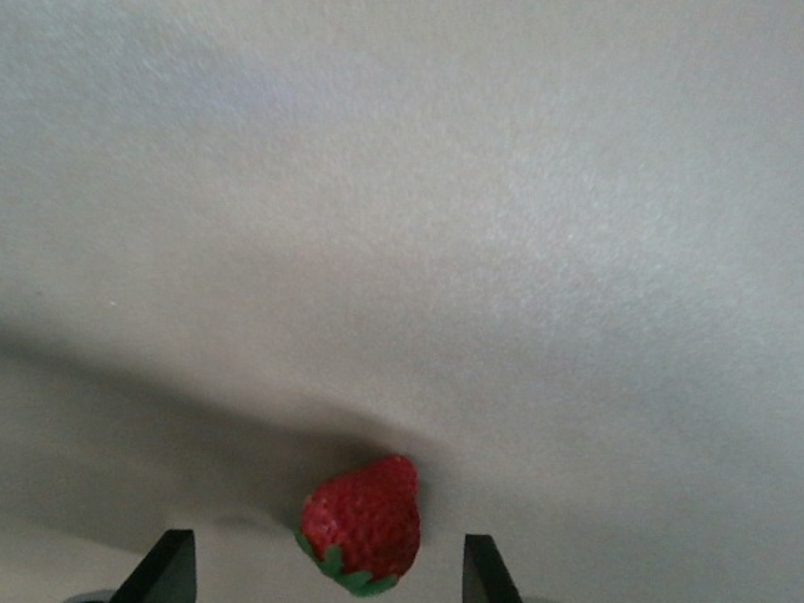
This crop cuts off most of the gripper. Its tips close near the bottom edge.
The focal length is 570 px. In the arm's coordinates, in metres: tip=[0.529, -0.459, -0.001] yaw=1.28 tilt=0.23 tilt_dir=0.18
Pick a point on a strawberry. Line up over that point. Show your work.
Strawberry: pixel (358, 534)
Going straight down, the gripper lands at: (328, 565)
Gap right in the picture ~ 0.007 m
Gap up in the picture ~ 0.027 m
Picture right, in the arm's axes = (cos(yaw), sin(yaw)) = (cos(1.28), sin(1.28)) = (0.287, 0.958)
Picture up, in the arm's axes = (-sin(yaw), cos(yaw)) = (-0.958, 0.287)
Move = gap right * picture right + gap up * picture up = 0.007 * (0.287, 0.958) + 0.027 * (-0.958, 0.287) = (-0.024, 0.014) m
New position = tip + move = (0.529, -0.459) + (-0.024, 0.014) = (0.505, -0.445) m
Distance to move = sqrt((-0.024)**2 + 0.014**2) = 0.028 m
Lined up to begin with (within 0.02 m)? 0.028 >= 0.02, so no
